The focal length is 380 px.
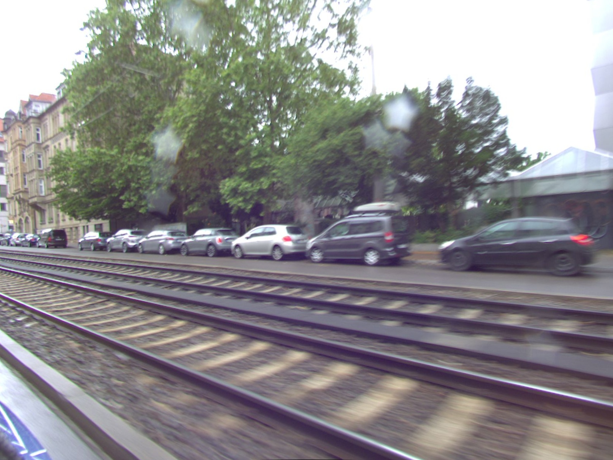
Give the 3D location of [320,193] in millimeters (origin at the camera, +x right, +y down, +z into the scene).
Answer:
(753, -1943, 20816)

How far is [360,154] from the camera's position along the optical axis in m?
17.0

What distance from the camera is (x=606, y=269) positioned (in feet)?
33.2

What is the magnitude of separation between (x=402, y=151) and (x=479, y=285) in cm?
1087

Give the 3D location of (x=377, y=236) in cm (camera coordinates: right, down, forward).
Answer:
(238, 20, 1281)

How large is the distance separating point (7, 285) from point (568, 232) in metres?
15.6

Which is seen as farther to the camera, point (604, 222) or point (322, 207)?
point (322, 207)

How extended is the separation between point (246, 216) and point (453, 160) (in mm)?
17901

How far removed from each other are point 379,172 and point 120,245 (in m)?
18.7

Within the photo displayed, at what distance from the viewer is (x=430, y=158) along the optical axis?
16.1 meters

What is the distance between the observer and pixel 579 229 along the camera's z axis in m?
9.39

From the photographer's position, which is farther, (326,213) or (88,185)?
(88,185)

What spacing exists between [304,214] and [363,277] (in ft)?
47.9

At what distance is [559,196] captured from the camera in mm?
15196

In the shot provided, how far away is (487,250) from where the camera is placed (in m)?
10.5

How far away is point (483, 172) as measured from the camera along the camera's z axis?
581 inches

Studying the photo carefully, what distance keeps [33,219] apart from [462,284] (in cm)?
6722

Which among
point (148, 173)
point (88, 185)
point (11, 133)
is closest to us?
point (148, 173)

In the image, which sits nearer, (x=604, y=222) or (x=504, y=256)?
(x=504, y=256)

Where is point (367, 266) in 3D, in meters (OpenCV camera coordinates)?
(2.01, 1.16, 12.61)

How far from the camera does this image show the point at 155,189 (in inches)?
1057

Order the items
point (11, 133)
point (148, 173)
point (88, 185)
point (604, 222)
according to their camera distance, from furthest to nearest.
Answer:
point (11, 133)
point (88, 185)
point (148, 173)
point (604, 222)

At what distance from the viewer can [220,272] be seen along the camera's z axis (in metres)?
11.0
